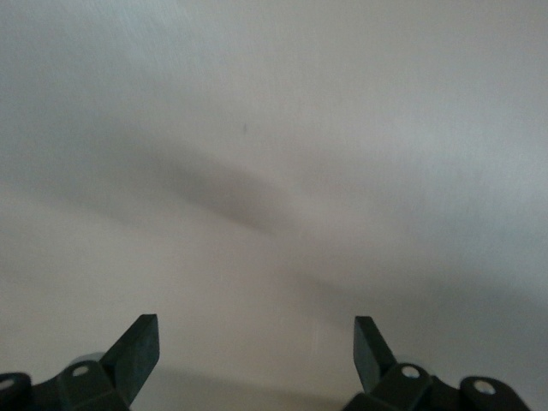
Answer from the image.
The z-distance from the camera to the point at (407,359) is 0.290m.
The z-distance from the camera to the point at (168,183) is 0.256m.
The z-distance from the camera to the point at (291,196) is 0.253m.
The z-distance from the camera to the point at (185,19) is 0.221m.
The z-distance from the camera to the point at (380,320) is 0.280m.
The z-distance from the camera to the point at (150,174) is 0.254m.
